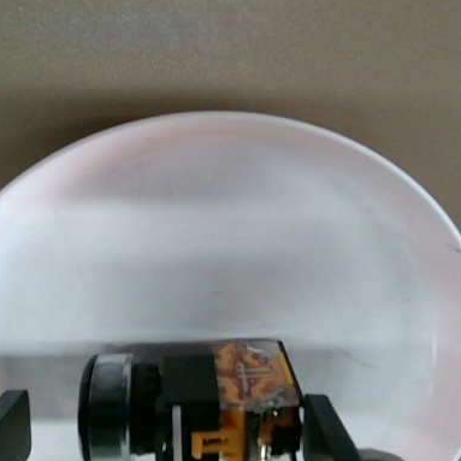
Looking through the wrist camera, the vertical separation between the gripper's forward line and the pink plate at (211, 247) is 57 millimetres up.
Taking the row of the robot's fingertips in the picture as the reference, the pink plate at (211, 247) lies above it.
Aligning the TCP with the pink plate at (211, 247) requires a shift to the right.
